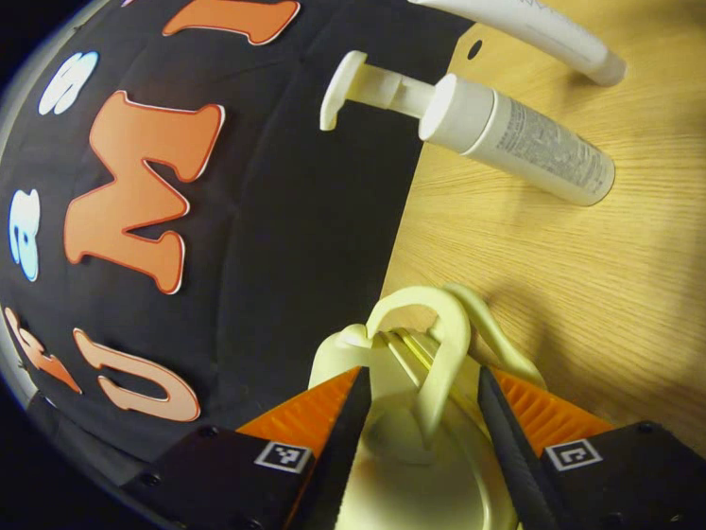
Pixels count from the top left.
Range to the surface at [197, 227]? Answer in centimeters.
56.7 centimeters
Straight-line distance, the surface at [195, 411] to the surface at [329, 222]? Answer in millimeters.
669 millimeters
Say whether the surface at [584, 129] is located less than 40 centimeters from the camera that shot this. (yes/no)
Yes
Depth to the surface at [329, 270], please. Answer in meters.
0.644 meters
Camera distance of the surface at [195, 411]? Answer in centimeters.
64.6 centimeters
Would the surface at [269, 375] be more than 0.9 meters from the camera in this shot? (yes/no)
No
